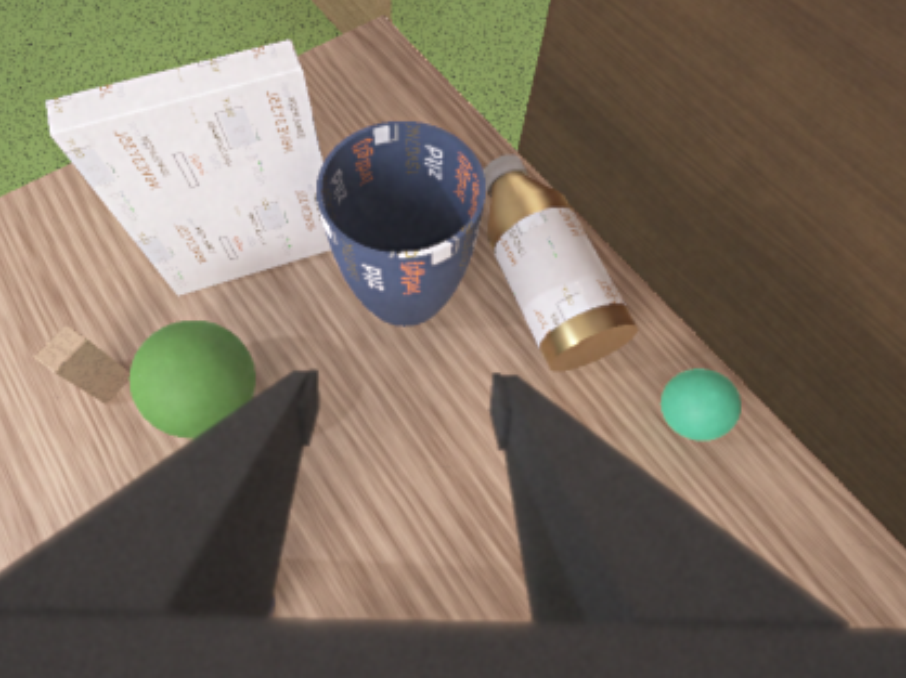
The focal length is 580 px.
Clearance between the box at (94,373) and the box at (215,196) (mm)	60
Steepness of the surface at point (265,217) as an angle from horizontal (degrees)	90
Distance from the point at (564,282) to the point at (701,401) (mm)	101
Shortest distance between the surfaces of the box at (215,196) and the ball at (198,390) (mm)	47
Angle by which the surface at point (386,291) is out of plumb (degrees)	4
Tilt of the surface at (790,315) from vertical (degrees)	0
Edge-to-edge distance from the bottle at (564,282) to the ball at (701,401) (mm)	33
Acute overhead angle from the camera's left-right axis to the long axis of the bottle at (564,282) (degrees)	69
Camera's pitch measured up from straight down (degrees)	25
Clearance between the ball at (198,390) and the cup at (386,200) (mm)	71
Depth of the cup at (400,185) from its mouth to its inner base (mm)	103
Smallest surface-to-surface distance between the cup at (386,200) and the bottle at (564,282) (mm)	23
